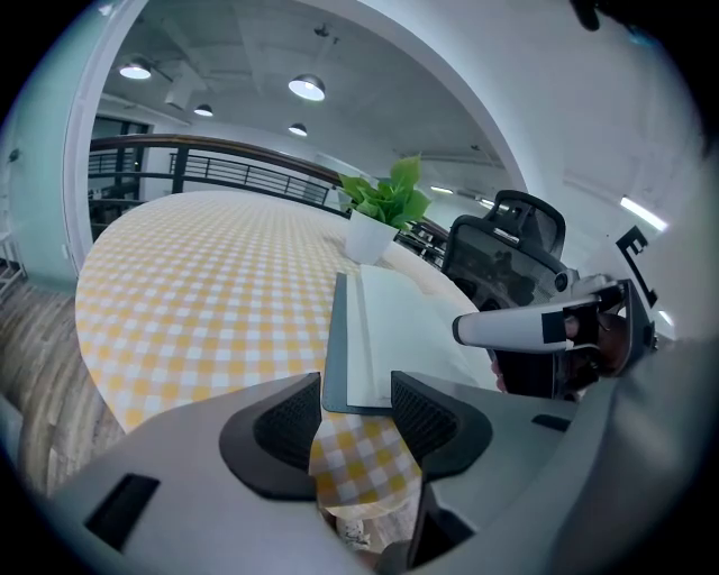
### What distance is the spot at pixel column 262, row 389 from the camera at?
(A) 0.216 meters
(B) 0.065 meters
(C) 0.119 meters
B

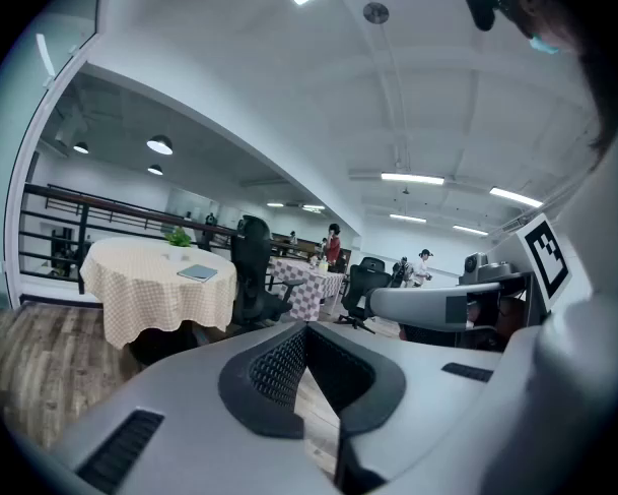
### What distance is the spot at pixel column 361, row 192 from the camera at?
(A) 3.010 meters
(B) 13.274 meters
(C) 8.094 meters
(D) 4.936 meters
D

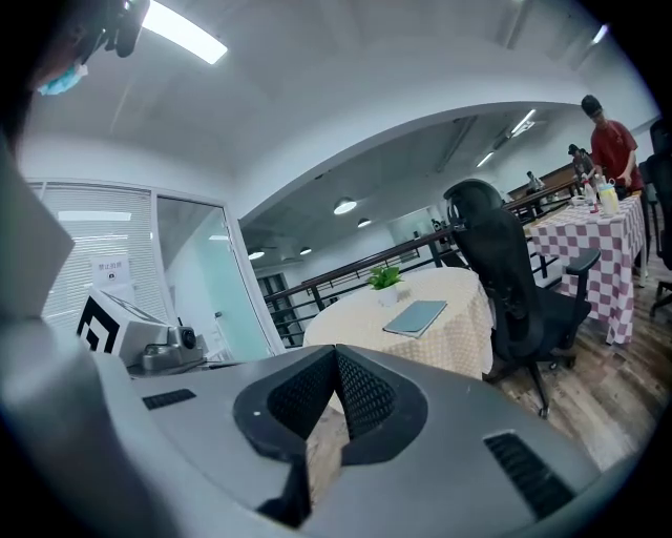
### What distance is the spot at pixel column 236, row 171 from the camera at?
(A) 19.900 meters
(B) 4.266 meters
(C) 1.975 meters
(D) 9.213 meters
C

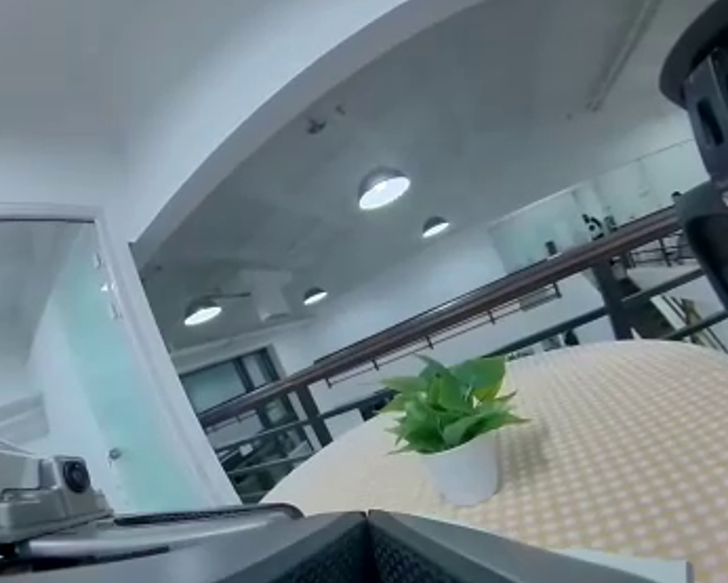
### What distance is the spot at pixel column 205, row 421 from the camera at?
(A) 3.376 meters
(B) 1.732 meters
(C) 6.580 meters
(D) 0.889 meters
B

